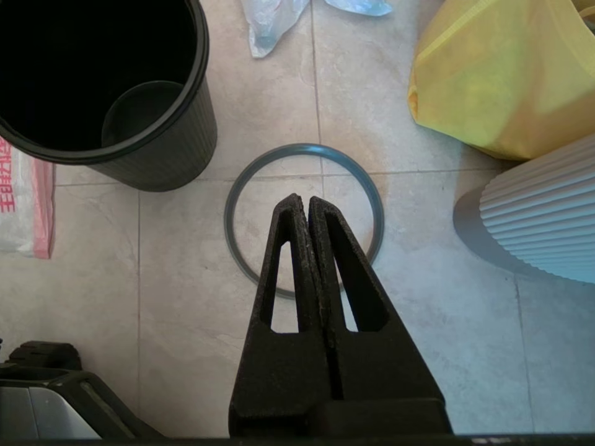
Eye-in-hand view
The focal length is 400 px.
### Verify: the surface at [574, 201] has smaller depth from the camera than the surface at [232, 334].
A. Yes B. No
A.

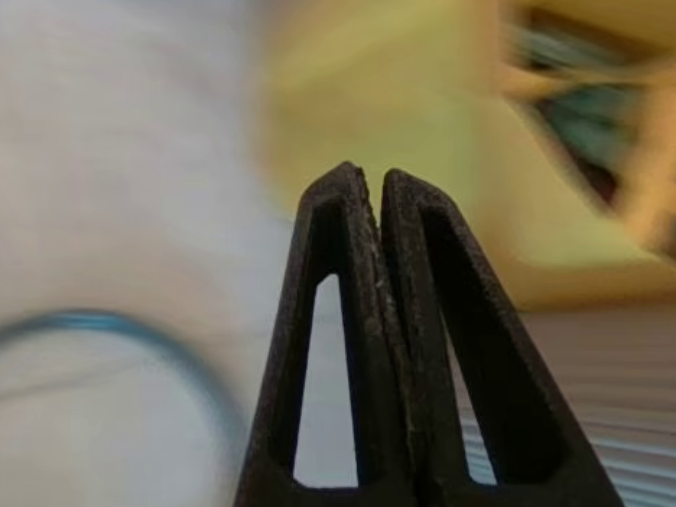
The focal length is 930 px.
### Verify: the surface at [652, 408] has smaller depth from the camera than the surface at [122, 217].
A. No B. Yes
B.

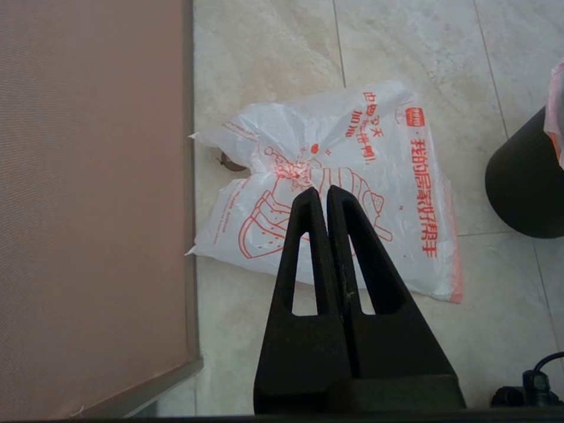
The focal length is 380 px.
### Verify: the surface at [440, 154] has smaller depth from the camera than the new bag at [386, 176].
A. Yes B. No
B.

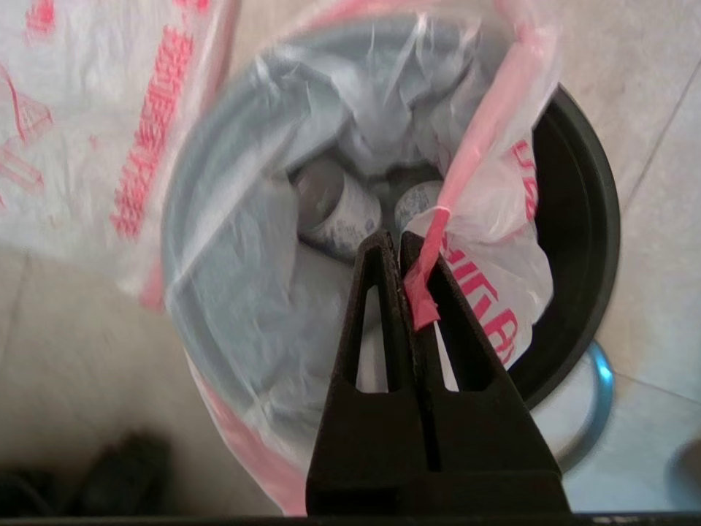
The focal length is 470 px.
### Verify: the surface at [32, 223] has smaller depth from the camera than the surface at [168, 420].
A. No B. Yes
B.

